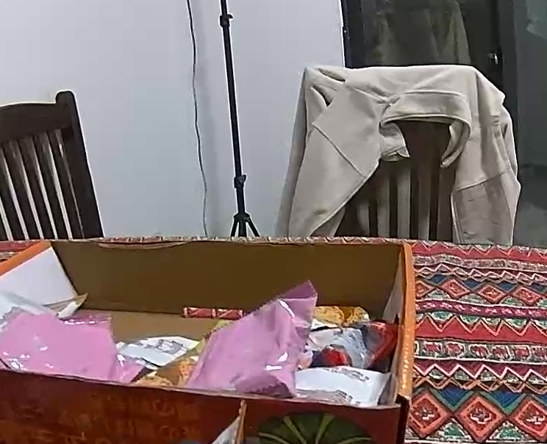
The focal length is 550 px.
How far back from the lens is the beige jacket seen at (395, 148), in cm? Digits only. 126
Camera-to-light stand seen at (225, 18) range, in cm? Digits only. 174
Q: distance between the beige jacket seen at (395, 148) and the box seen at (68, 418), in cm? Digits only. 111
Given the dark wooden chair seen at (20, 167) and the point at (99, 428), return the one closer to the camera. point at (99, 428)
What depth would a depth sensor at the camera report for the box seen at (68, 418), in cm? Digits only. 25
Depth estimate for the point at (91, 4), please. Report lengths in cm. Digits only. 131
